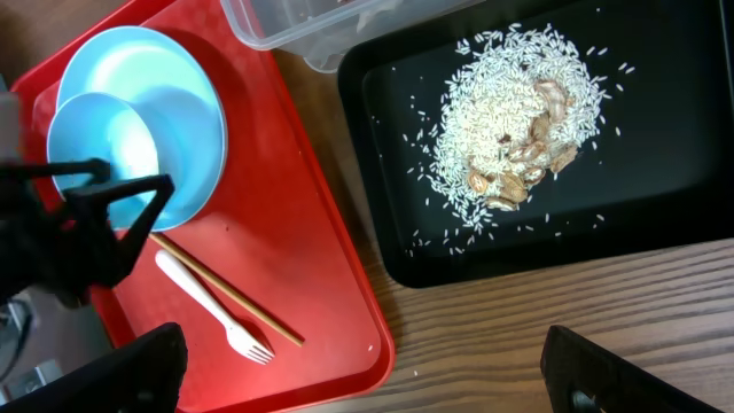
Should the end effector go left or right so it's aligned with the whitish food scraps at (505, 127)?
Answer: right
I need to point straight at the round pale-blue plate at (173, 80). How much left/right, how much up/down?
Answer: left: 17.5 cm, up: 3.5 cm
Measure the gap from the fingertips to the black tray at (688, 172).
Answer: 29.0 cm
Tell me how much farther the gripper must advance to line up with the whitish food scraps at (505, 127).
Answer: 20.7 cm
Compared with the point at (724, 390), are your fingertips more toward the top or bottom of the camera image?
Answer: top
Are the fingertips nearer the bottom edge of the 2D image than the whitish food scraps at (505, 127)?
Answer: yes
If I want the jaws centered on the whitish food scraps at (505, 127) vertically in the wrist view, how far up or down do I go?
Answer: up: 0.8 cm
